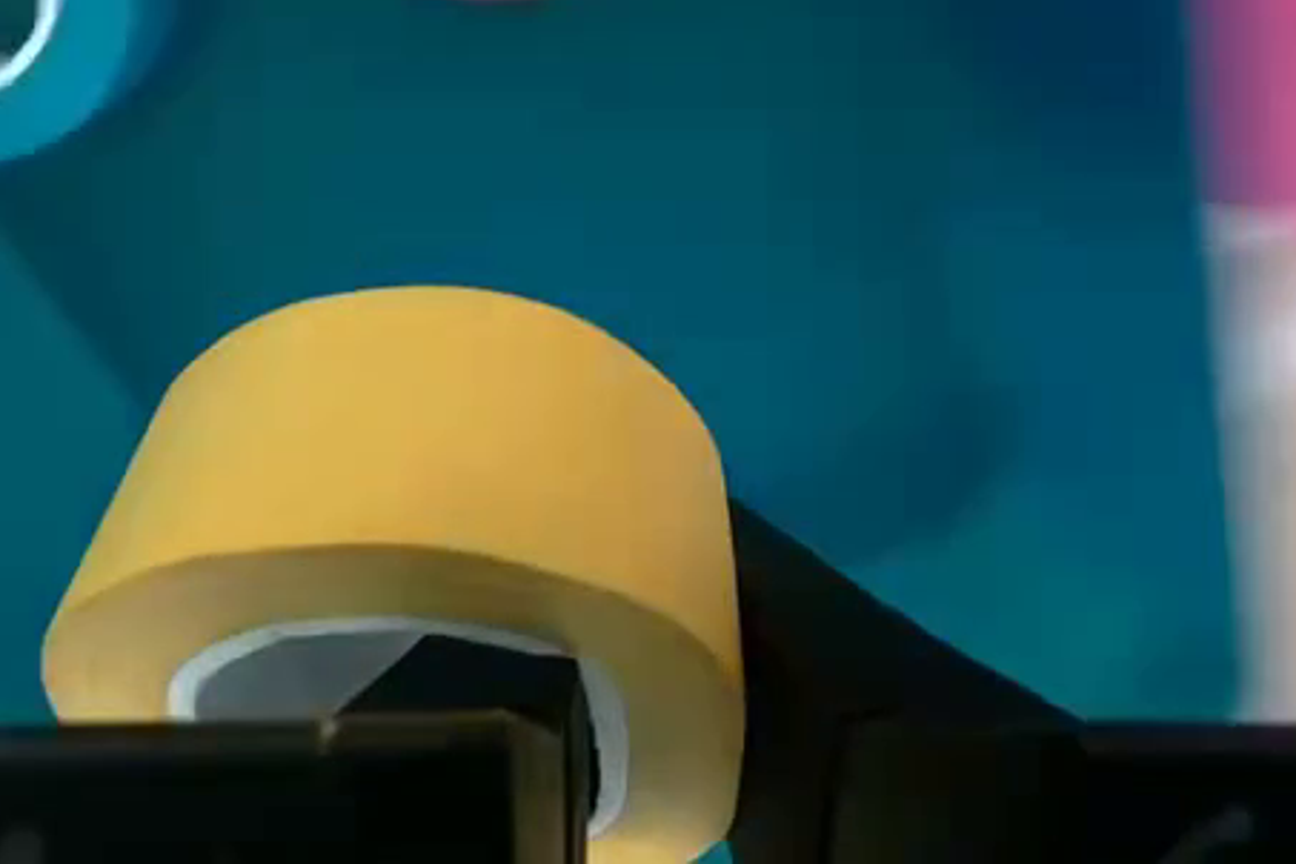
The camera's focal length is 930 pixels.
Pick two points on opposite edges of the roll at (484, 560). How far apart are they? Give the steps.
Physical size: about 5.3 cm
Edges: (131, 465), (736, 629)
Apparent size = sqrt((736 - 131)^2 + (629 - 465)^2) = 627 px
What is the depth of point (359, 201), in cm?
17.8
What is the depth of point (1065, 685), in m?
0.262
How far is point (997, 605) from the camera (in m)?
0.244
